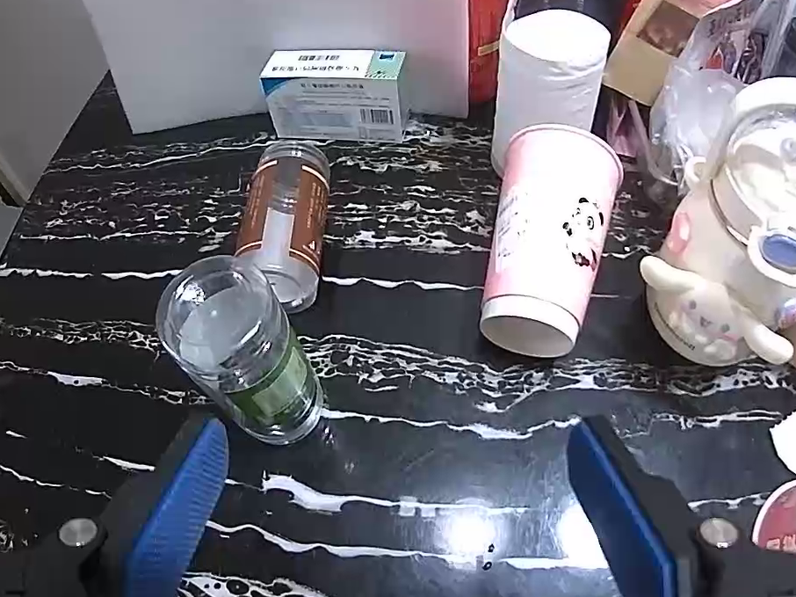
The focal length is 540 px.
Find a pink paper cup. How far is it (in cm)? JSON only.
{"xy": [563, 176], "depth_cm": 33.4}
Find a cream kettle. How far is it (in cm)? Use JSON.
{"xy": [743, 255], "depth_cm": 24.3}
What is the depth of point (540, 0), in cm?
42.0
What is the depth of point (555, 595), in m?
0.264
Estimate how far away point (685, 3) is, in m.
0.336
